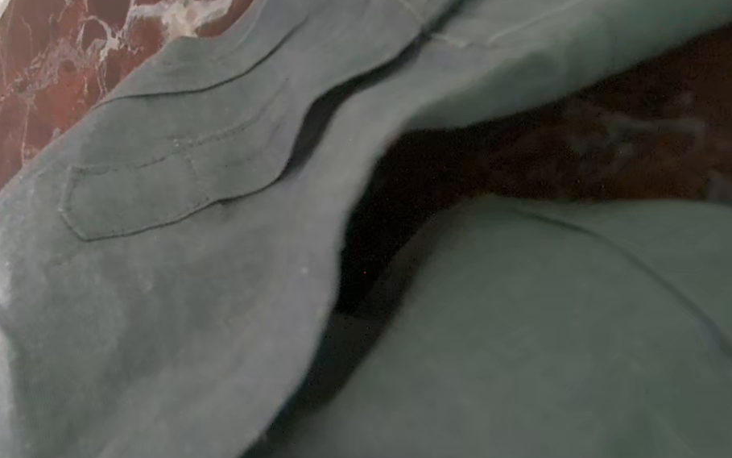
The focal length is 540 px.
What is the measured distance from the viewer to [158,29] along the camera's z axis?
7.83 inches

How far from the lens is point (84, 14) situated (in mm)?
224

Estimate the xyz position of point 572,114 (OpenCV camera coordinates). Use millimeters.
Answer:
(42, -24, 134)

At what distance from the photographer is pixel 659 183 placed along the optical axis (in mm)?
128

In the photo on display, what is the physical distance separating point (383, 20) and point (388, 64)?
10mm

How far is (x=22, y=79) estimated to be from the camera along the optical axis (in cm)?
26.1

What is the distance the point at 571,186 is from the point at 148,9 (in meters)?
0.163

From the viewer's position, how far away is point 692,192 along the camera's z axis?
0.413 feet

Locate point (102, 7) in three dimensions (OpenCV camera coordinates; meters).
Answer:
(-0.116, -0.092, 0.216)

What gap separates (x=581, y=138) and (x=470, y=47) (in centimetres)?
3.1

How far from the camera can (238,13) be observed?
0.178 m

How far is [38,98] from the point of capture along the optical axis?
0.253 meters

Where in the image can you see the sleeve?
[295,125]

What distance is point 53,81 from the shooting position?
0.803 feet
